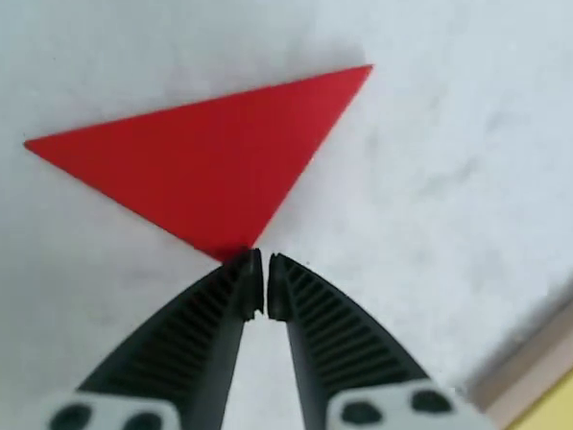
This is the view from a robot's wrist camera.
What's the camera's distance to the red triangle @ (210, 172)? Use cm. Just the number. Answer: 13.3
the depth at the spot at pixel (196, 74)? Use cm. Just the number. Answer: 13.0
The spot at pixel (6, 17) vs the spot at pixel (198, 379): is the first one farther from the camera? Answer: Yes.
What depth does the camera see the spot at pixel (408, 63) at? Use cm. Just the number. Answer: 13.0
